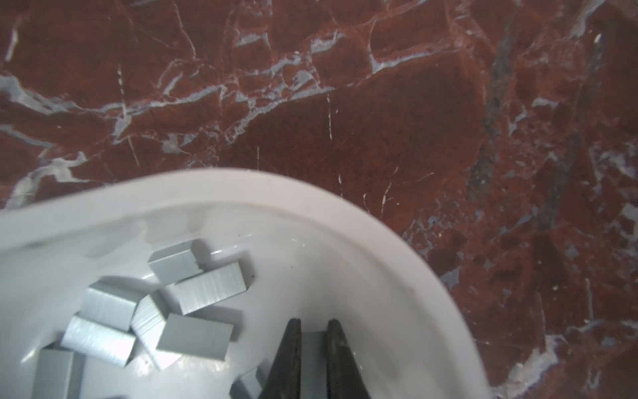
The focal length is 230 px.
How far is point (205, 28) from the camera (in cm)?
10.6
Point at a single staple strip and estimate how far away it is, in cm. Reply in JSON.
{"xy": [312, 359], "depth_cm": 9.4}
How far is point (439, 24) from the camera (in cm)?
11.6
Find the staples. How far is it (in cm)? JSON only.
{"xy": [210, 290], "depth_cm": 9.4}
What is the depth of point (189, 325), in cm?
9.2
